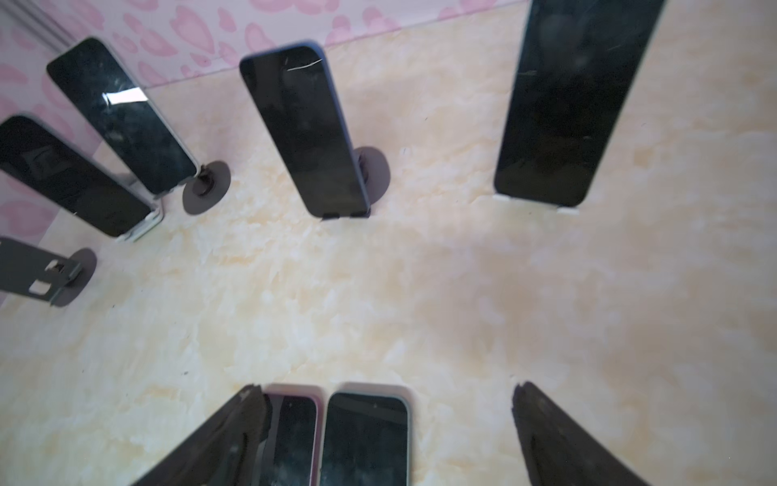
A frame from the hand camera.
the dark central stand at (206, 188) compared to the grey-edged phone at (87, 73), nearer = The grey-edged phone.
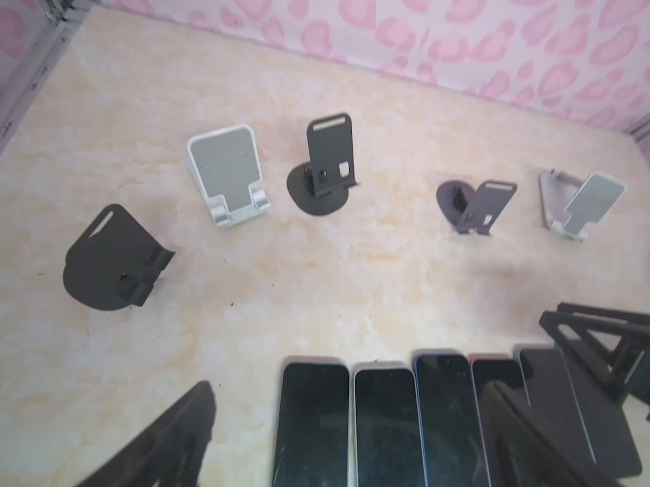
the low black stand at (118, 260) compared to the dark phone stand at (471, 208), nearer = The low black stand.
